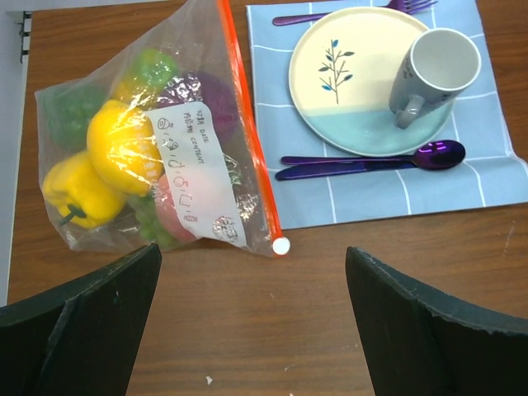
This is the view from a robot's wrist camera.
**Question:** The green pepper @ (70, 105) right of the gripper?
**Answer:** No

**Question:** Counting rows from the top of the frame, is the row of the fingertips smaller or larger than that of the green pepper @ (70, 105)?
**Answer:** Larger

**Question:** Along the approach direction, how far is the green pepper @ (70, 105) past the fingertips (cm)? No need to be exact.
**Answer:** 19

